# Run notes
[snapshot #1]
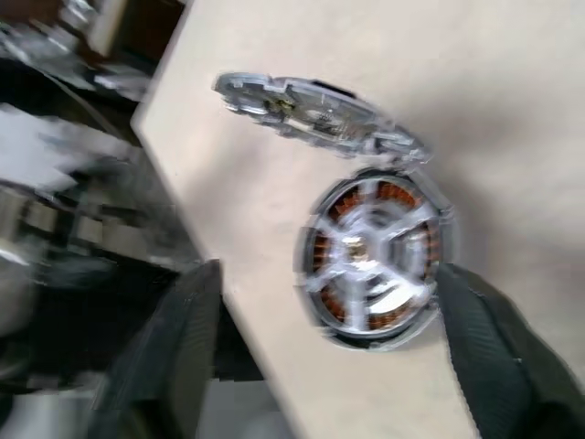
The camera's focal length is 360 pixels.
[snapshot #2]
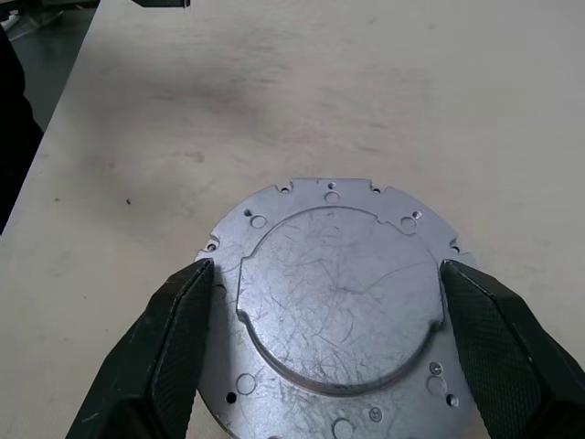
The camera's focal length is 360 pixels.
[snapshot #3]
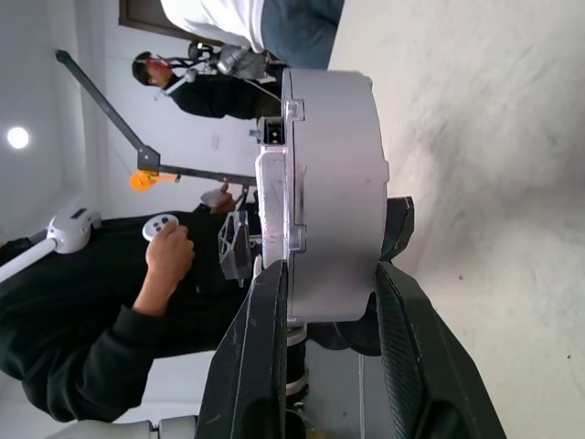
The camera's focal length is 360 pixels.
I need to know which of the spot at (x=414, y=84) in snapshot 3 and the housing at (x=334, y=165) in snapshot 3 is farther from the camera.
The spot at (x=414, y=84) in snapshot 3

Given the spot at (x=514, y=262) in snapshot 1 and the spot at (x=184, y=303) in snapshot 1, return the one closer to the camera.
The spot at (x=184, y=303) in snapshot 1

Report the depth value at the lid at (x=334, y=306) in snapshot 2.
3.7 inches

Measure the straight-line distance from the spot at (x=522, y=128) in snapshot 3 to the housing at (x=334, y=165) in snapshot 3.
6.9 inches

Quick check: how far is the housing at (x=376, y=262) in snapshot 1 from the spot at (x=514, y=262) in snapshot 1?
2.2 inches

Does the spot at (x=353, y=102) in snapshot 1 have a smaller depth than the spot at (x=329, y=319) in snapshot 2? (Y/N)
N

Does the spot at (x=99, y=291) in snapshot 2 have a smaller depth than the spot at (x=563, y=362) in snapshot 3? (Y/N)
Y

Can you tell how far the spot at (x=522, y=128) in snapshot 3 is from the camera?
8.3 inches

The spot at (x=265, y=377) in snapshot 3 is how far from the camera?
2.5 inches

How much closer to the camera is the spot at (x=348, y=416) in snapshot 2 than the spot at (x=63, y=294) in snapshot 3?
29.7 inches

